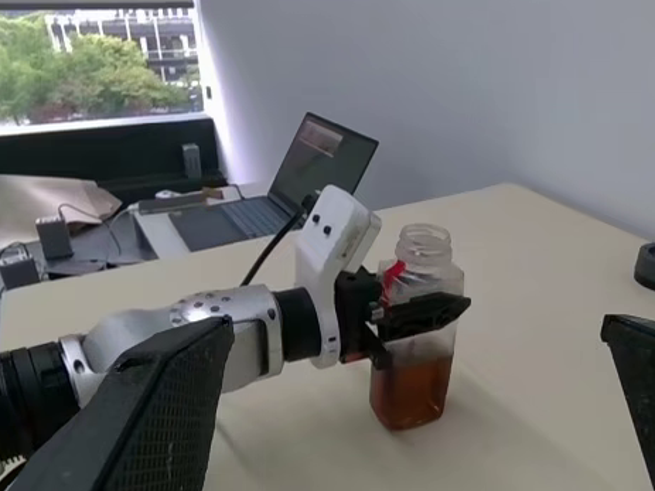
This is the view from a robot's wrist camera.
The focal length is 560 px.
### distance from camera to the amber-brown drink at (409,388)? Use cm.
39.2 cm

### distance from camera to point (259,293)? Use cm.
33.4 cm

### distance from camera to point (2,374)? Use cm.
28.8 cm

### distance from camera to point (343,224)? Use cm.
31.8 cm

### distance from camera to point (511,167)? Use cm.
84.3 cm

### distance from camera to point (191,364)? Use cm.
8.2 cm

